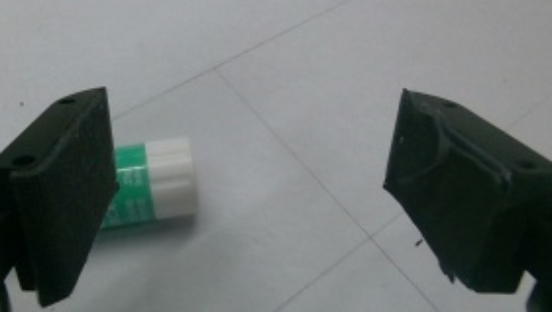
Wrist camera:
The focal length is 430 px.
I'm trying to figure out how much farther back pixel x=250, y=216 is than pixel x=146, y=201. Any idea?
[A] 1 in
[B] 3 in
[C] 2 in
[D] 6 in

A

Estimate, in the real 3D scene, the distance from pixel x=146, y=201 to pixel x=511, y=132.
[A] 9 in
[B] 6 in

B

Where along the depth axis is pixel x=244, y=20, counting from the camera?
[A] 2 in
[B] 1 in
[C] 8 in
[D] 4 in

C

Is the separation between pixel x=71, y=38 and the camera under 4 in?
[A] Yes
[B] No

B

